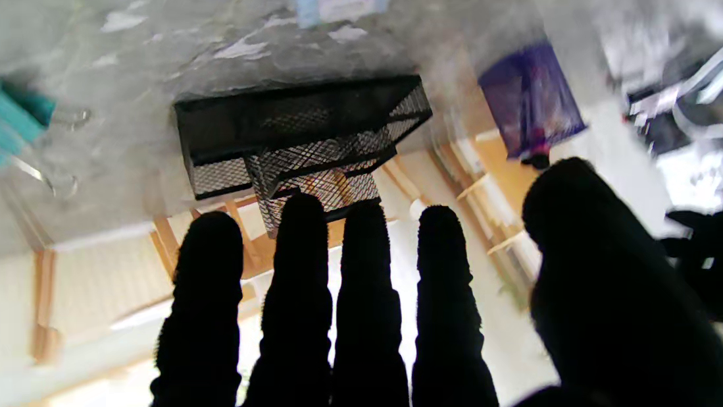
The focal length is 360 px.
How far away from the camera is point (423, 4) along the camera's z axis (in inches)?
8.89

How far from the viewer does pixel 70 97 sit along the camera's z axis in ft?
0.65

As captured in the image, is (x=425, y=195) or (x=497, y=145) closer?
(x=425, y=195)

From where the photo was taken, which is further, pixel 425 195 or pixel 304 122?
pixel 425 195

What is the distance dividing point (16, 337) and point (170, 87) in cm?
41.9

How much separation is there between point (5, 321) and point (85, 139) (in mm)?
347

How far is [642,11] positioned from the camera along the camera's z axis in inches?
14.32

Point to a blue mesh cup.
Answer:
(530, 103)

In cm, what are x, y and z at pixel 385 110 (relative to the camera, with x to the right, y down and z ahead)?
(2.4, -8.8, 34.2)

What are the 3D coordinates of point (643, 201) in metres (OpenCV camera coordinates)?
(0.685, -0.004, 0.848)

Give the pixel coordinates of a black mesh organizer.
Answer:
(287, 137)

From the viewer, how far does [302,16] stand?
20.0cm

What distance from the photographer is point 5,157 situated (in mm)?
197

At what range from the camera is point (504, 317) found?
581 mm

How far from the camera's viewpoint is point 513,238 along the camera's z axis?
65.6 centimetres

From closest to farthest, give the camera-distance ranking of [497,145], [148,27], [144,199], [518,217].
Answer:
[148,27], [144,199], [518,217], [497,145]

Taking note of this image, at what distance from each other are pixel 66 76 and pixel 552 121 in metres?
0.39

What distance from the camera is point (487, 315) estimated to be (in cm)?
57.2

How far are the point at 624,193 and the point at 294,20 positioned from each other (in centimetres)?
92.3
